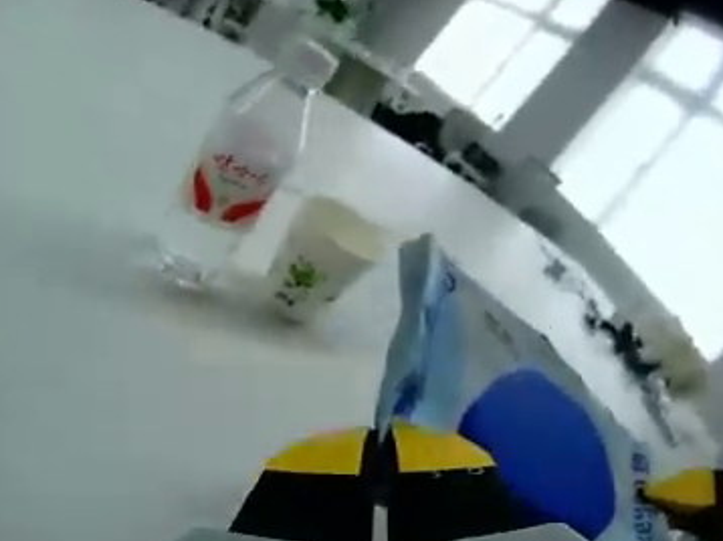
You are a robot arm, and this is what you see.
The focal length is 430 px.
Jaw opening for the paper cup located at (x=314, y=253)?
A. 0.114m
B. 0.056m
B
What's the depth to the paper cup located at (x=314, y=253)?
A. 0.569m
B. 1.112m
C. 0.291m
C
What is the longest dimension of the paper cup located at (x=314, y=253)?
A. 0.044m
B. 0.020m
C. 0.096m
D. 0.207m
C
